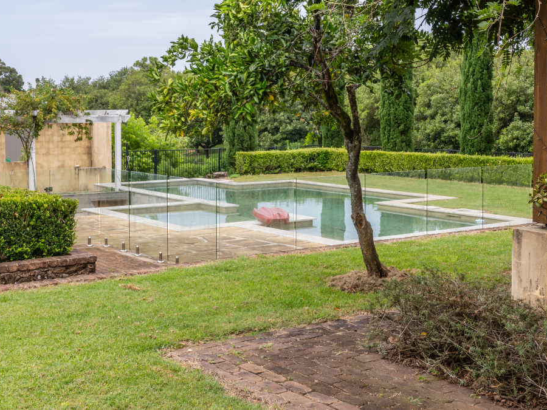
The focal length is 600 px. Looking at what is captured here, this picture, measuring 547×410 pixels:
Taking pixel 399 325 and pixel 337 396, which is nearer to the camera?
pixel 337 396

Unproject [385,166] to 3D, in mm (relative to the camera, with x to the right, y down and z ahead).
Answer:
(5325, -1862, 29007)

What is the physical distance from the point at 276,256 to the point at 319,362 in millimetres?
5574

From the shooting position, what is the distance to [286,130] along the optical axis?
137 ft

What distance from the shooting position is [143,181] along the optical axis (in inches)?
441

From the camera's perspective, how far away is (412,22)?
21.6 ft

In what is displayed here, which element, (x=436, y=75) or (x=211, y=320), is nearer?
(x=211, y=320)

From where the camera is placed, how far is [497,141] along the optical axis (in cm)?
3072

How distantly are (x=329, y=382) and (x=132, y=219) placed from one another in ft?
23.3

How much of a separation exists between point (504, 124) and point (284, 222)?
22029mm

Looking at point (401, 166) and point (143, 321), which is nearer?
point (143, 321)

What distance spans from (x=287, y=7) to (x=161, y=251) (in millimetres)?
4918

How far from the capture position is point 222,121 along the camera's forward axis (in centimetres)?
731

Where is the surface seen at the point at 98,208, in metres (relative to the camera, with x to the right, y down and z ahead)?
(-3.81, 0.07, 12.87)

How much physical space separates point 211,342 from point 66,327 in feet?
5.35

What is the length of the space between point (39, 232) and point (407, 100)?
22441 millimetres

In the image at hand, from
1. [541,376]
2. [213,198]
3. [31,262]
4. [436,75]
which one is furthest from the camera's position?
[436,75]

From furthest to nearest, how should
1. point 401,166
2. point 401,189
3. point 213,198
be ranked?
point 401,166 > point 401,189 > point 213,198

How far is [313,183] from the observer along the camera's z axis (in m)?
13.9

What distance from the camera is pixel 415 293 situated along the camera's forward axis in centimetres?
585

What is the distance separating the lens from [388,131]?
2944 cm

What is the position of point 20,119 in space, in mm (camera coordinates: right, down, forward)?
(-8955, -3034, 20710)

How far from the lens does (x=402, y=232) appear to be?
13.8m
